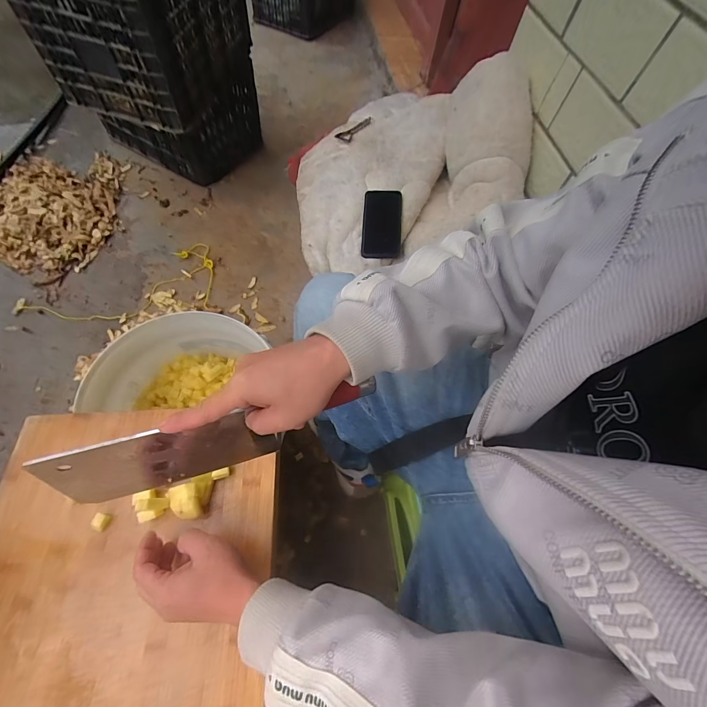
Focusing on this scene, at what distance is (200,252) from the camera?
1075mm

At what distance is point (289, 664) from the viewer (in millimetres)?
254

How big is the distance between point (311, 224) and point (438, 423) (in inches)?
21.79

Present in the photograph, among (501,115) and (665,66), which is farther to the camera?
(501,115)

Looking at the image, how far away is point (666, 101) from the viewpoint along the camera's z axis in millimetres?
485

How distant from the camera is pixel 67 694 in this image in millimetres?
337

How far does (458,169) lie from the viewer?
0.76 meters

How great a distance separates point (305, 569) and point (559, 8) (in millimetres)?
1202

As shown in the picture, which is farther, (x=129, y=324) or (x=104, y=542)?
(x=129, y=324)

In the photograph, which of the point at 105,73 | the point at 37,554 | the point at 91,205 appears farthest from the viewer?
the point at 91,205

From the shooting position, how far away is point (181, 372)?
0.68 m

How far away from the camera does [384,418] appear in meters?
0.44

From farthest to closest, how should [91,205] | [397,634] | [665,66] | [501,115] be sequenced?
[91,205]
[501,115]
[665,66]
[397,634]

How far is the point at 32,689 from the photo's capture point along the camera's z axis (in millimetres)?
338

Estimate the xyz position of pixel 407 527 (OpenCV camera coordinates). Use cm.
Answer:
(9.5, 31.0, 61.6)

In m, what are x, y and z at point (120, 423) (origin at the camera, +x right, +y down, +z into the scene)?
(-0.313, 0.094, 0.461)

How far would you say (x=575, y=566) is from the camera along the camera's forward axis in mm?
170

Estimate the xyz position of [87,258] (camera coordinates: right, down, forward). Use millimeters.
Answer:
(-786, -279, 1019)

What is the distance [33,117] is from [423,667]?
2.17 m

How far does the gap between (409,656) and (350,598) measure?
7.7 centimetres

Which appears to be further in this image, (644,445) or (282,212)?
(282,212)

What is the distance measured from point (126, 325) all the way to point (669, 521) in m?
1.08

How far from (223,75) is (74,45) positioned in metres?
0.43
